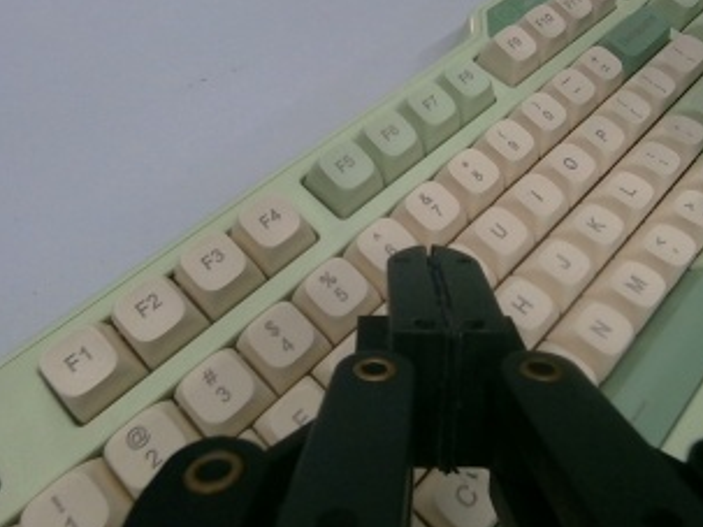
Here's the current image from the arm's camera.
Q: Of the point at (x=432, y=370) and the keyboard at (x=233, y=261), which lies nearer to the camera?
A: the point at (x=432, y=370)
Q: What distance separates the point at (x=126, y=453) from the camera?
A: 4.4 in
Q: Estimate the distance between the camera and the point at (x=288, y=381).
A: 4.9 in
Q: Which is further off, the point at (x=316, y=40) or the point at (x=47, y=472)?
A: the point at (x=316, y=40)
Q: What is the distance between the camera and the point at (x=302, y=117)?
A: 8.5 in
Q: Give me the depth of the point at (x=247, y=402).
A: 4.7 in
